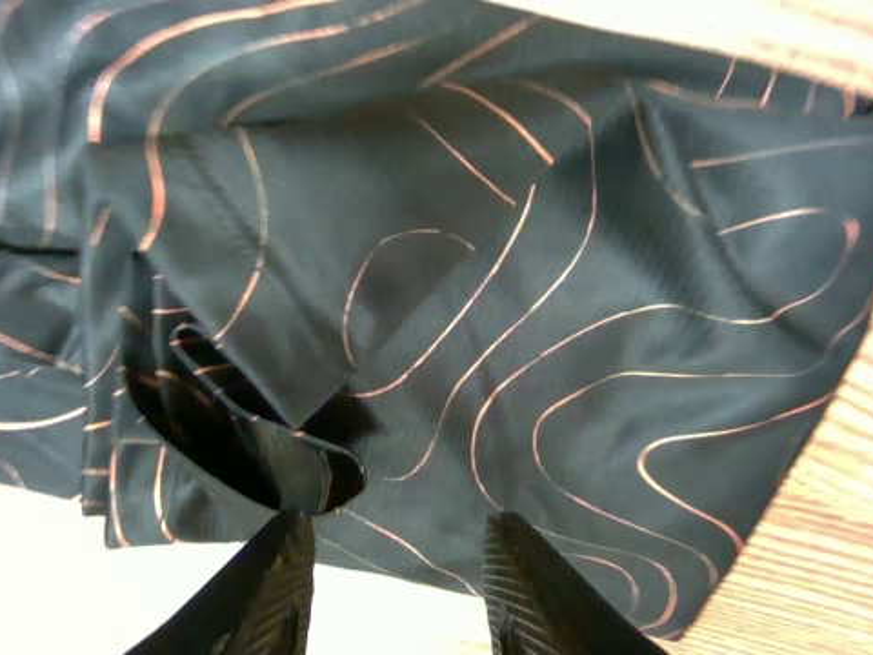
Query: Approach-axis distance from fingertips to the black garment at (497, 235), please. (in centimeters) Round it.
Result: about 8 cm
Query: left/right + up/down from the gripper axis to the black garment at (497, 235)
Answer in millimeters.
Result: right: 25 mm; up: 29 mm
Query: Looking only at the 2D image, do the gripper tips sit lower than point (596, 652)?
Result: no
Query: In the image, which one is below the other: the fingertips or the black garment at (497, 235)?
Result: the fingertips
